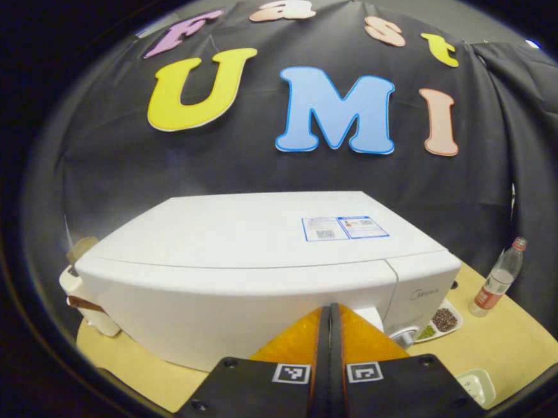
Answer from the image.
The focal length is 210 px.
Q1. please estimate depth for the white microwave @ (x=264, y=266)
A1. 15.5 cm

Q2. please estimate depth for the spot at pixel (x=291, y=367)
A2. 6.1 cm

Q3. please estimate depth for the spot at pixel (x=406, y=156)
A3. 51.1 cm

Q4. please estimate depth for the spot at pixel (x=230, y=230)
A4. 22.5 cm

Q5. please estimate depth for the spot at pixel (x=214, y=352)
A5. 16.0 cm

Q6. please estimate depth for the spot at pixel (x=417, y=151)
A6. 50.5 cm

